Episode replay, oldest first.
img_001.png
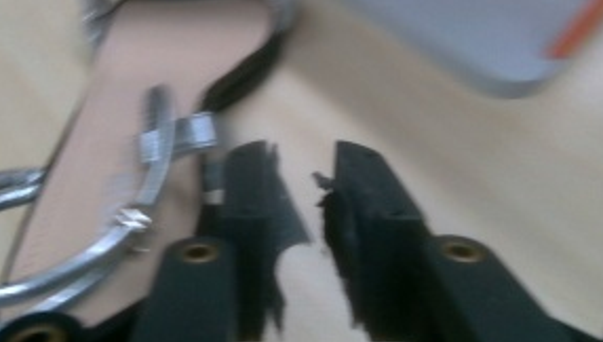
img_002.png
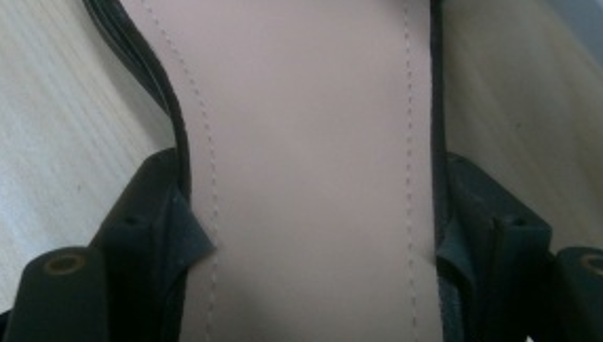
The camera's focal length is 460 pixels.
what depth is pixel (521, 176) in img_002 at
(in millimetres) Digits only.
128
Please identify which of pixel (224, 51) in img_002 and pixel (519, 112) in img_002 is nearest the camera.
pixel (224, 51) in img_002
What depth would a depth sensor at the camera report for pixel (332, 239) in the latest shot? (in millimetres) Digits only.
80
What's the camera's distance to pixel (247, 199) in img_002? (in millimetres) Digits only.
80
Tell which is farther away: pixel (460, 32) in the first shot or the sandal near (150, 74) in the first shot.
pixel (460, 32) in the first shot
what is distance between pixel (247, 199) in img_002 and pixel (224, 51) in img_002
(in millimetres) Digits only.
28
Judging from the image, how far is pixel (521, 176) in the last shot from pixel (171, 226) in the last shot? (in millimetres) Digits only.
96
